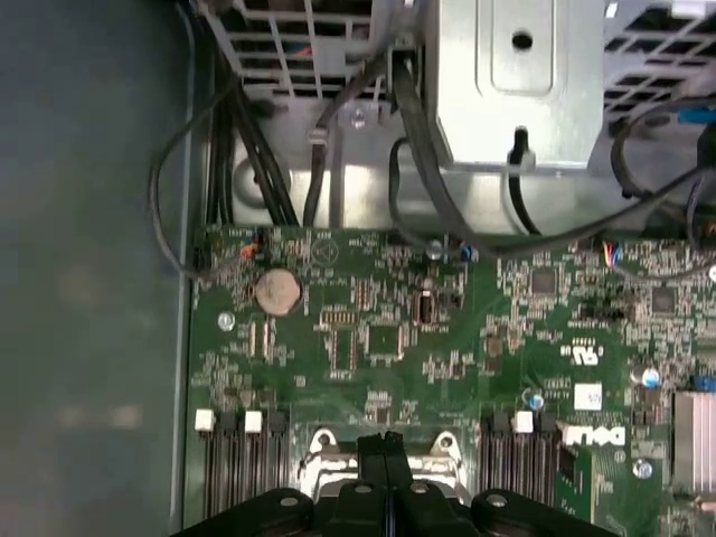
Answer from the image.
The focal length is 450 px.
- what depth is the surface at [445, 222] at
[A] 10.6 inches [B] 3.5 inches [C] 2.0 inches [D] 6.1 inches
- [D]
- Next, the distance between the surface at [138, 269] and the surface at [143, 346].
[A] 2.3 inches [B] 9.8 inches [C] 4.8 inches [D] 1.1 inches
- [D]
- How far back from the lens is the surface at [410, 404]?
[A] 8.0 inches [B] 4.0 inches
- [A]
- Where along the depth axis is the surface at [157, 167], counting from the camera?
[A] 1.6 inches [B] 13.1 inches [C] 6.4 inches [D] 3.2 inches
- [C]
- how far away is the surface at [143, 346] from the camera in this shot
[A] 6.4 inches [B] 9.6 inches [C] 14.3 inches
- [A]
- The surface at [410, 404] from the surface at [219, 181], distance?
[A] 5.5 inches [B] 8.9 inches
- [A]
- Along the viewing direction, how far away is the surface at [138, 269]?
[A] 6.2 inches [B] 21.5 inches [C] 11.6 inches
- [A]
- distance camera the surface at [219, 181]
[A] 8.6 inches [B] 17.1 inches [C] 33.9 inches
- [A]
